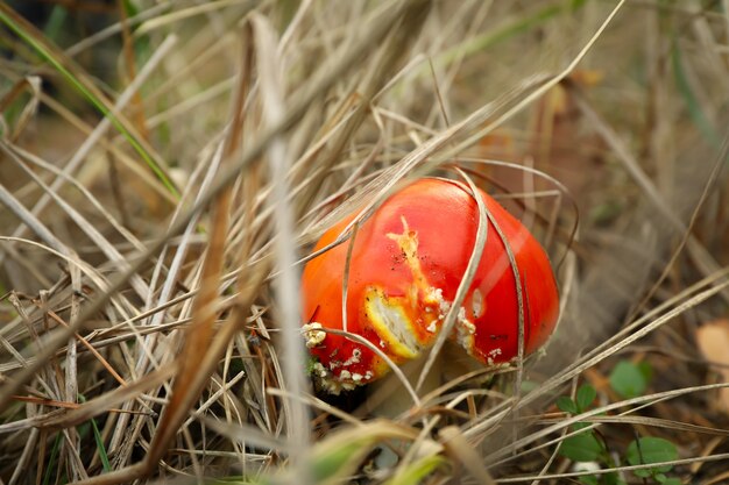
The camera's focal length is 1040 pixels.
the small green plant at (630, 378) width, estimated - 0.013 m
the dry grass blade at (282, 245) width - 0.004 m
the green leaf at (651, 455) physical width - 0.011 m
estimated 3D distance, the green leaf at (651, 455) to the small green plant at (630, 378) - 0.045 m
